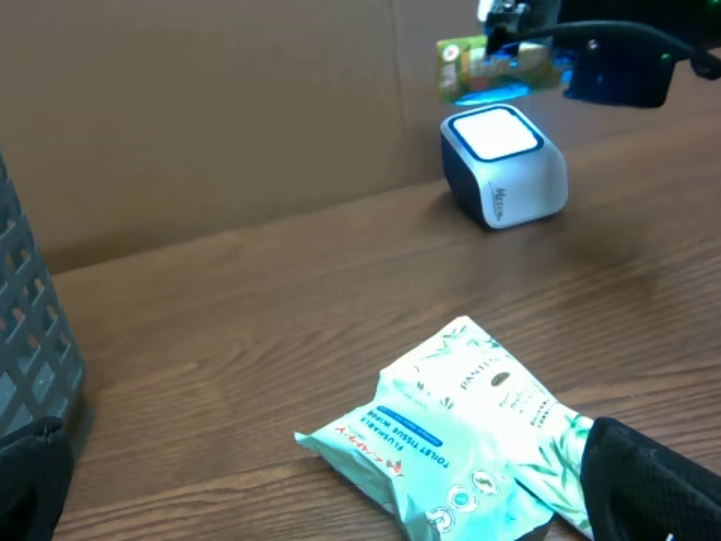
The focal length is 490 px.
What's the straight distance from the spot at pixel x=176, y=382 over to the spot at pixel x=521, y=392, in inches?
around 10.2 inches
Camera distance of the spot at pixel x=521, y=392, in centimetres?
around 26.2 centimetres
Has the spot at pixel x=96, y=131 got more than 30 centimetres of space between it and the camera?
yep
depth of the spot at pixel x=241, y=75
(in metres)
around 0.548 metres
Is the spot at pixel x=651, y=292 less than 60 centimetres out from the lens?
yep
